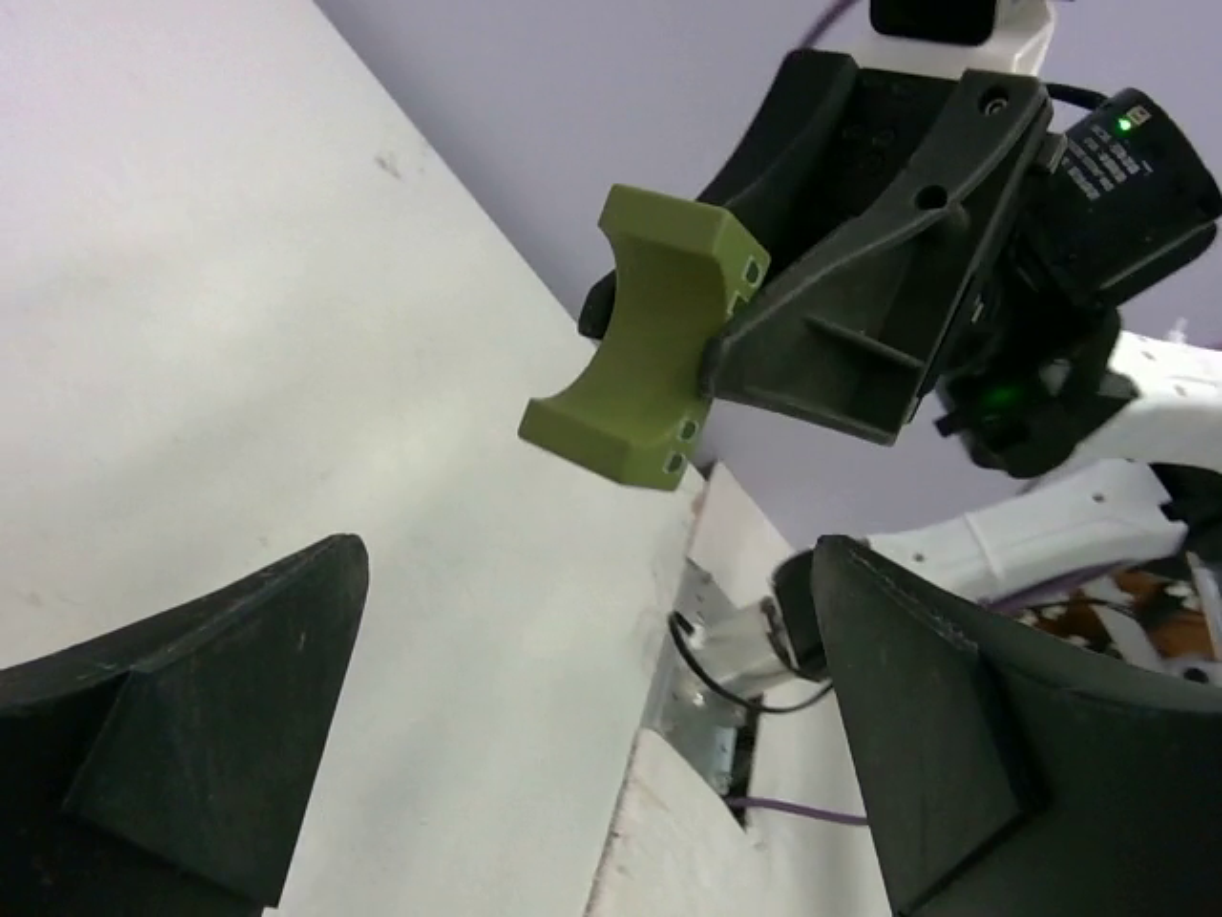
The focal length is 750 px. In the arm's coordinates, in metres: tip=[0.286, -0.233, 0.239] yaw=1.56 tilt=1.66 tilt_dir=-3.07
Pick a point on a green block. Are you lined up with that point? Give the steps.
Green block: pixel (631, 419)
Where the gripper would land if it went straight down: (107, 904)
Offset right in the picture ≈ 0.005 m
Offset up in the picture ≈ 0.050 m
Picture right, in the arm's axes = (cos(yaw), sin(yaw)) = (cos(1.56), sin(1.56)) = (0.011, 1.000)
Picture up, in the arm's axes = (-sin(yaw), cos(yaw)) = (-1.000, 0.011)
Move = offset right × picture right + offset up × picture up = 0.005 × (0.011, 1.000) + 0.050 × (-1.000, 0.011) = (-0.050, 0.006) m
Target = tip + move = (0.286, -0.233) + (-0.050, 0.006) = (0.236, -0.227) m
Distance to move = √((-0.050)² + 0.006²) = 0.050 m
Lined up (within 0.02 m)? 0.050 ≥ 0.02, so no
